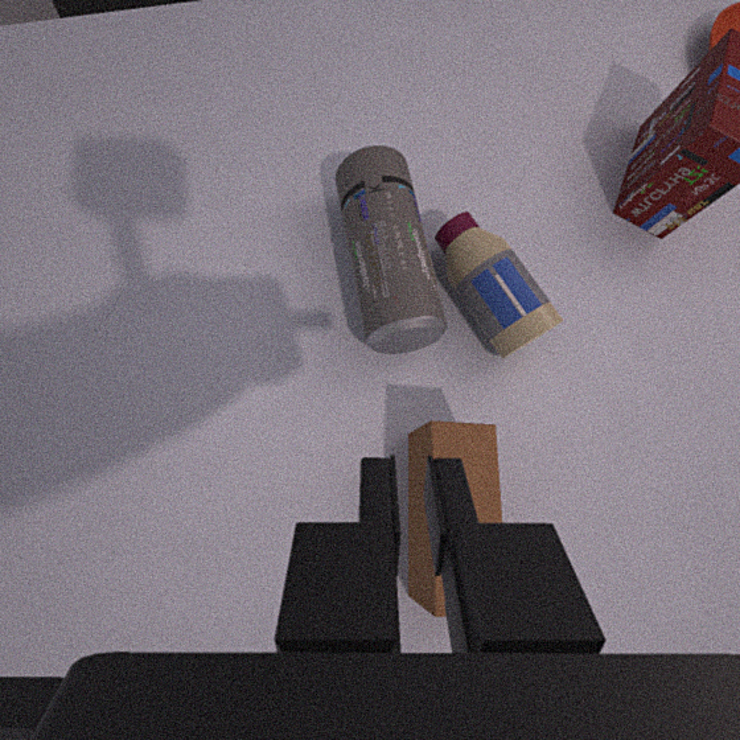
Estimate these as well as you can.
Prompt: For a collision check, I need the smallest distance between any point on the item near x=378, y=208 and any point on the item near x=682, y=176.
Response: 196 millimetres

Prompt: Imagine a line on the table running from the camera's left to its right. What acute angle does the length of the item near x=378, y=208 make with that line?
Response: 80 degrees

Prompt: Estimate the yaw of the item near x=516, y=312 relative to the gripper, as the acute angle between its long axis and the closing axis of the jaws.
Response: 58 degrees

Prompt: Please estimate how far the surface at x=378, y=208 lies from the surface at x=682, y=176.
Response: 245 millimetres

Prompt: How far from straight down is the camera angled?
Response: 21 degrees

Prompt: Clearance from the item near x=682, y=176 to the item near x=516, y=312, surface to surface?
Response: 142 millimetres

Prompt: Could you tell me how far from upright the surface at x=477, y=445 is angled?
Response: 90 degrees

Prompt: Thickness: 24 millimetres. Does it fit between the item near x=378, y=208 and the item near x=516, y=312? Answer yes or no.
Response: No

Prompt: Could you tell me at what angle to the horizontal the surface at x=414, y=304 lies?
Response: 1 degree

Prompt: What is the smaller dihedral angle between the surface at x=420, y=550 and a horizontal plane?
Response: 90 degrees

